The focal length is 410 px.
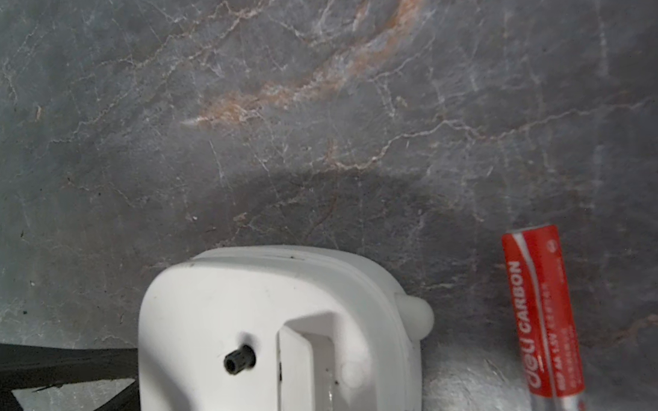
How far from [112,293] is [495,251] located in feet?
0.583

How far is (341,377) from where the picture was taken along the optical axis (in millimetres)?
101

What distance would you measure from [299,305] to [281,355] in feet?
0.048

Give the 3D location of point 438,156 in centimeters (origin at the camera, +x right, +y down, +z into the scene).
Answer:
(3.3, -1.3, 12.7)

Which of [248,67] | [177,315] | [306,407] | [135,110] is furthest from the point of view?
[135,110]

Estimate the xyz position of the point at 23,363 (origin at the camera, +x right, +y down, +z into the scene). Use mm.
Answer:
(-108, 52, 136)

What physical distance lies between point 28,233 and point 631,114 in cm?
27.9

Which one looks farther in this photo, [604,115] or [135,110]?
[135,110]

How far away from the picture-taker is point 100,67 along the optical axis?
0.195 m

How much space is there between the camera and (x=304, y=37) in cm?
14.7

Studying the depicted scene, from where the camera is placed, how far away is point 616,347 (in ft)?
0.346

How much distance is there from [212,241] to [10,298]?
0.551 feet

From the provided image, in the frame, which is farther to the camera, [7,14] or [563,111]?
[7,14]

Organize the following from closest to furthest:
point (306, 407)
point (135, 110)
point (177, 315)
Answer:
point (306, 407) < point (177, 315) < point (135, 110)

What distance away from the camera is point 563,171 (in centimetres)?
11.2

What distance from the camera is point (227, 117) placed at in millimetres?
162

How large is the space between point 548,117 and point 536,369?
6.3 cm

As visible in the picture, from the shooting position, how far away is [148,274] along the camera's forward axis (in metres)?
0.185

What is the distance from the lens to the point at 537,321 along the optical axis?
103 millimetres

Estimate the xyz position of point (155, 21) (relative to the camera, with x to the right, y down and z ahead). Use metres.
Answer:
(-0.073, -0.071, 0.178)

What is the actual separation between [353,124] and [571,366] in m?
0.091

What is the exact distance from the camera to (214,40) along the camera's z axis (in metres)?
0.165

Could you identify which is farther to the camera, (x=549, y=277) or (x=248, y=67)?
(x=248, y=67)
